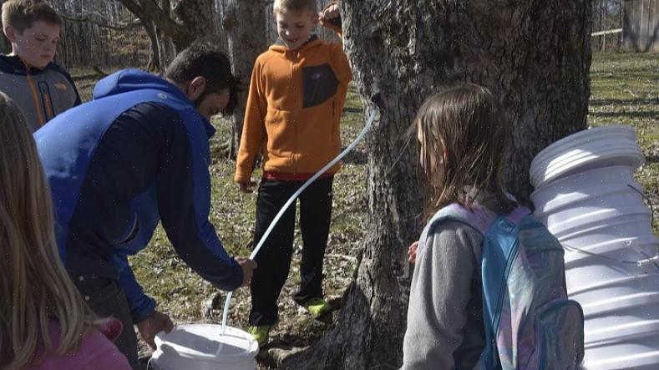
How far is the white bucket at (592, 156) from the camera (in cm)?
238.7
